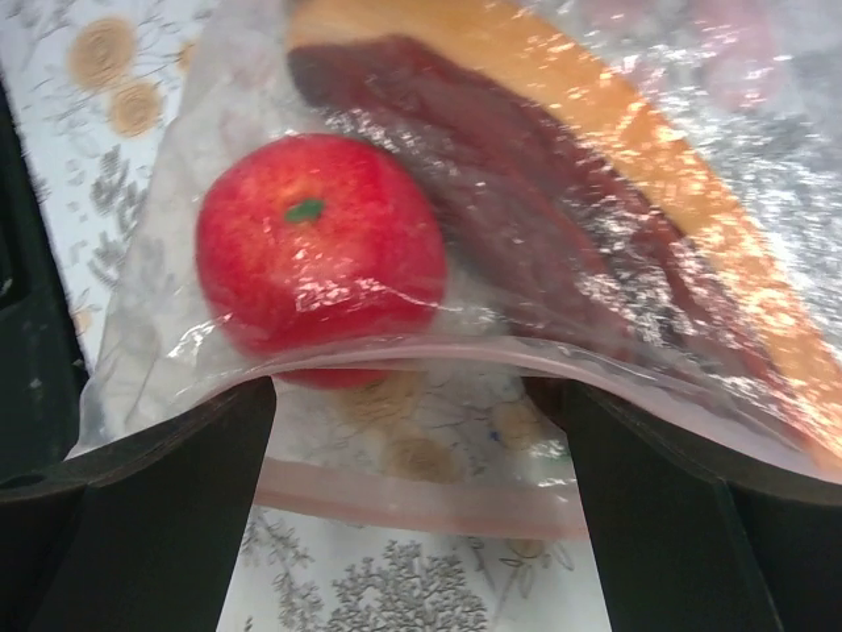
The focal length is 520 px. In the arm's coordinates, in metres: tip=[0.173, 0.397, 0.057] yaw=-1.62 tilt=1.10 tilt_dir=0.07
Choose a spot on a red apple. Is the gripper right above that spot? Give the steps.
Red apple: pixel (320, 246)
Going straight down, the gripper lands at: (443, 398)
Error right in the image ≈ -0.023 m
Error up in the image ≈ 0.038 m
Image right, in the arm's axes = (cos(yaw), sin(yaw)) = (cos(-1.62), sin(-1.62)) = (-0.049, -0.999)
Image up, in the arm's axes = (-sin(yaw), cos(yaw)) = (0.999, -0.049)
Move = error right × image right + error up × image up = -0.023 × (-0.049, -0.999) + 0.038 × (0.999, -0.049) = (0.039, 0.021) m
New position = tip + move = (0.173, 0.397) + (0.039, 0.021) = (0.212, 0.418) m
Distance to move = √(0.039² + 0.021²) = 0.044 m
Lined up (within 0.02 m)? 0.044 ≥ 0.02, so no
